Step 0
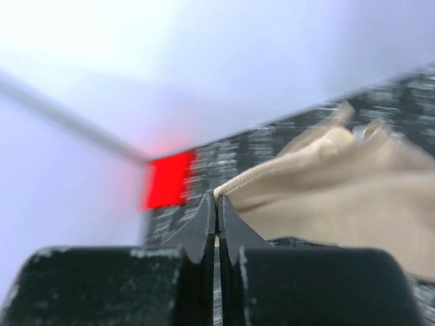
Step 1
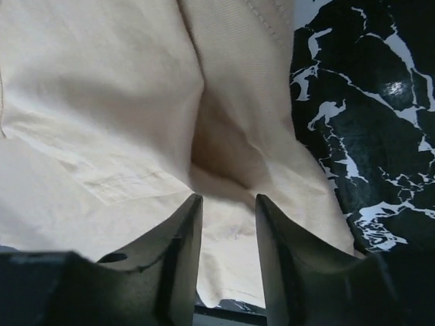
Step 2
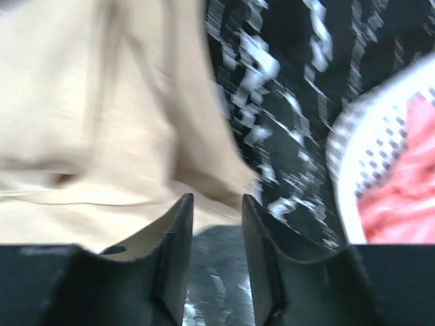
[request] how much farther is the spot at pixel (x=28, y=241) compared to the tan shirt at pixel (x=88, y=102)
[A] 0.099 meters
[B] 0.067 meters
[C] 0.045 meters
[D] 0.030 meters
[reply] C
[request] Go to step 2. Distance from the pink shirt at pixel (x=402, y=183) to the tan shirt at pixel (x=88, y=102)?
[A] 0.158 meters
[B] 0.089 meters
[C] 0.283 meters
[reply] C
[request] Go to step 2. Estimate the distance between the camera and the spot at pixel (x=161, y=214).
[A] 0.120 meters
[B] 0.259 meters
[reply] B
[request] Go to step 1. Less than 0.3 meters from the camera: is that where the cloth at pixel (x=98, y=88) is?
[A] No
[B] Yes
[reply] B
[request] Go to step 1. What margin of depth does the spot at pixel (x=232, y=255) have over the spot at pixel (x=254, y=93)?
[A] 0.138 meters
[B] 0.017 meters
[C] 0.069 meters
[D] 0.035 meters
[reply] A
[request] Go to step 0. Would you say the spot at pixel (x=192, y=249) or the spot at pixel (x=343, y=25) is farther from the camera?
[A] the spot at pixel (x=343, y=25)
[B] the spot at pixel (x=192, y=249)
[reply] A
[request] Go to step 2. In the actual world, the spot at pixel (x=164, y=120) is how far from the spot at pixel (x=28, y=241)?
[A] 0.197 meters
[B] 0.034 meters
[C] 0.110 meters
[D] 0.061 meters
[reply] A
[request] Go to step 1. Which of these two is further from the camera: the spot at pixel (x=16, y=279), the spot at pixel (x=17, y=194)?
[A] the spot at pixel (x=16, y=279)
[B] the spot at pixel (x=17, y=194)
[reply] B
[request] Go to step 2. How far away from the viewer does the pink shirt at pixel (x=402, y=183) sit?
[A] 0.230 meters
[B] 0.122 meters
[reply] A
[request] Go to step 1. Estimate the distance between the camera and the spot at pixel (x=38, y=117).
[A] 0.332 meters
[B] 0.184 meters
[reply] B
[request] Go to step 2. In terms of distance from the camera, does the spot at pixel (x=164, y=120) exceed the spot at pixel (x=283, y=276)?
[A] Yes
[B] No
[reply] A
